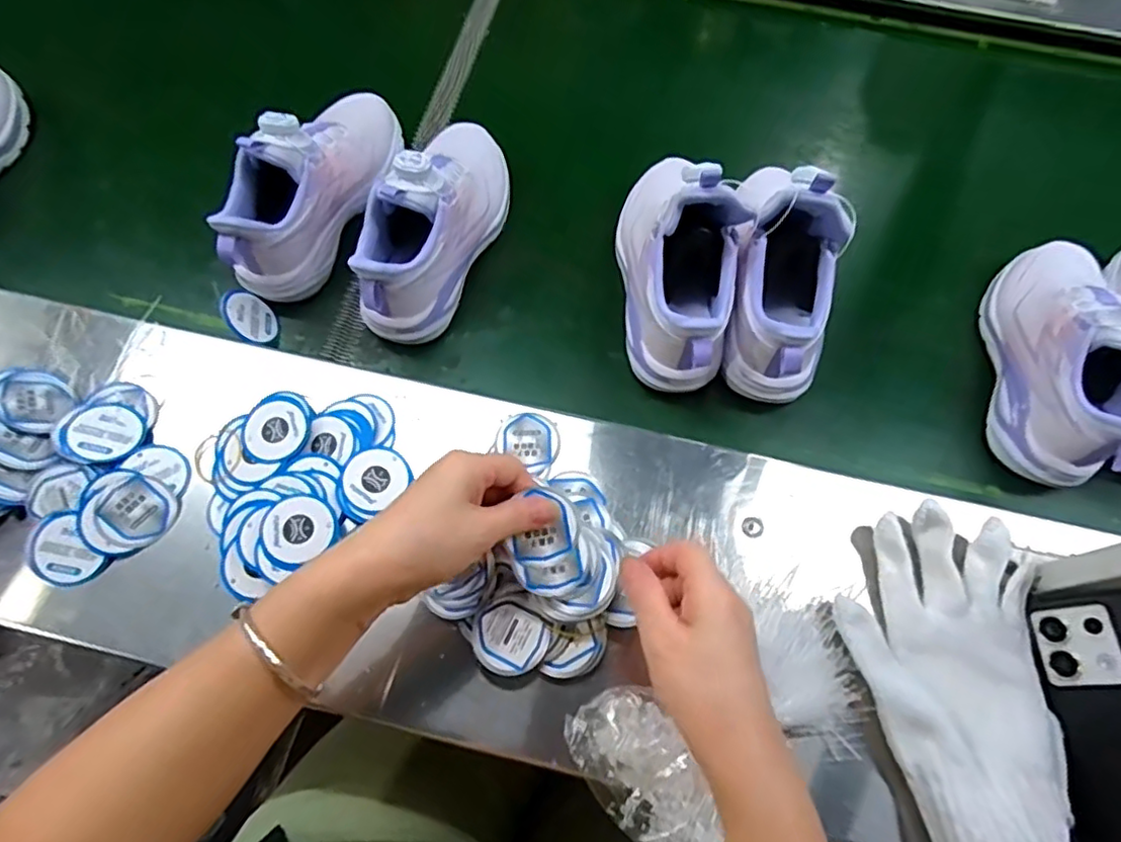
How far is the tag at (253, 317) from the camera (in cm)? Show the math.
Edges: (220, 299), (278, 337)
True span parallel to the image plane: about 5.8 cm
Span in pixels = sqrt((278 - 220)^2 + (337 - 299)^2) = 69 px
Focal length: about 630 px
Distance from the camera = focal length * true span / span in pixels = 630 * 5.8 / 69 = 53.0 cm
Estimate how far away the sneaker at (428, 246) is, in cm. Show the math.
Edges: (481, 126), (369, 329)
True span parallel to the image plane: about 19.5 cm
Span in pixels = sqrt((481 - 369)^2 + (329 - 126)^2) = 232 px
Distance from the camera = focal length * true span / span in pixels = 630 * 19.5 / 232 = 53.0 cm
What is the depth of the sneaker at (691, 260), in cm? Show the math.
Edges: (706, 161), (657, 391)
True span parallel to the image plane: about 18.8 cm
Span in pixels = sqrt((706 - 657)^2 + (391 - 161)^2) = 235 px
Distance from the camera = focal length * true span / span in pixels = 630 * 18.8 / 235 = 50.4 cm
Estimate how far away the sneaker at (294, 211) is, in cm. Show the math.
Edges: (372, 93), (255, 295)
True span parallel to the image plane: about 19.8 cm
Span in pixels = sqrt((372 - 255)^2 + (295 - 93)^2) = 233 px
Distance from the camera = focal length * true span / span in pixels = 630 * 19.8 / 233 = 53.5 cm
